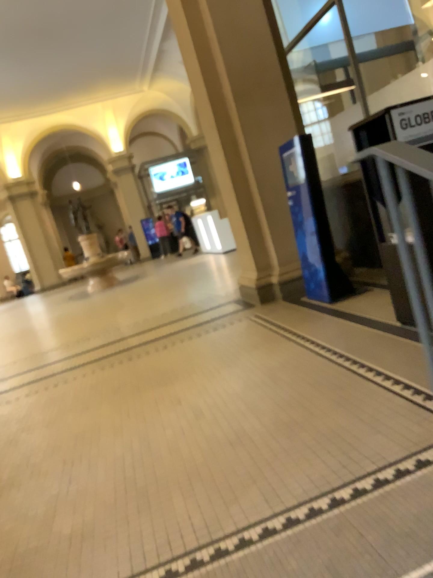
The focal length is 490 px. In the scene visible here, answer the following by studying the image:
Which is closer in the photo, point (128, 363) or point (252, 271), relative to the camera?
point (128, 363)

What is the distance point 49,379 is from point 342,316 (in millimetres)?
2628

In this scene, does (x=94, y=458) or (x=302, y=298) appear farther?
(x=302, y=298)

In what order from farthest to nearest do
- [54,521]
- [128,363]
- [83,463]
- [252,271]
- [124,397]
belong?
[252,271], [128,363], [124,397], [83,463], [54,521]

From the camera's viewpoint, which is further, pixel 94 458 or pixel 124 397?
pixel 124 397

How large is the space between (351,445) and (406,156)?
1443 millimetres

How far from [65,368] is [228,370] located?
2.16 metres

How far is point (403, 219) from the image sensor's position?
0.76m

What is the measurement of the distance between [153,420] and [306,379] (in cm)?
87

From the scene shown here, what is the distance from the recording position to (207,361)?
350 centimetres

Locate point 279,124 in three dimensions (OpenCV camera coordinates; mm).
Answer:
(572, -1494, 4461)

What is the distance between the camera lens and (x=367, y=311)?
358cm

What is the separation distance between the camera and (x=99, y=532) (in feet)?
5.82

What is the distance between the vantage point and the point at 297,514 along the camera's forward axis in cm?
155

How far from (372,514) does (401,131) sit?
6.44 feet

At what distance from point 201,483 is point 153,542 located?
0.32 m

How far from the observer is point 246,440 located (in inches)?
84.3

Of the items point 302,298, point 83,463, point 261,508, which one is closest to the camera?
point 261,508

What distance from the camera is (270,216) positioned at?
4.70 meters

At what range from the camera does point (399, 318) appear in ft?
10.2

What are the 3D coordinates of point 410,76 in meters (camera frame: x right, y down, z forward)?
(1.51, -1.65, 3.81)

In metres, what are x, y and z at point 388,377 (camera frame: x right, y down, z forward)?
(0.83, 0.44, 2.37)

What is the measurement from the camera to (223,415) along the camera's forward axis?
2.48 metres
